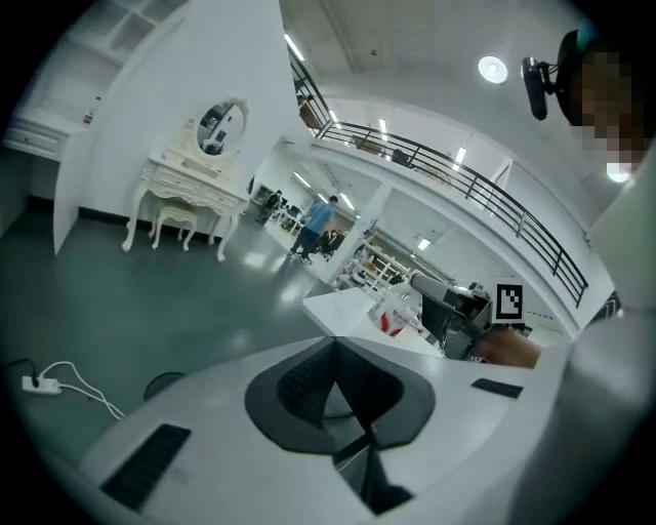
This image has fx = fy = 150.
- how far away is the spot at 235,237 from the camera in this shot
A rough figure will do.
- 2.3 metres
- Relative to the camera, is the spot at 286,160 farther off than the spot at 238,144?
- yep
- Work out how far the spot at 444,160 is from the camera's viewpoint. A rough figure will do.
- 2.6 metres
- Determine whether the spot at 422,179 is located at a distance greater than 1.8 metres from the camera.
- yep
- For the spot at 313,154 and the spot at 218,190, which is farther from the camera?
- the spot at 313,154
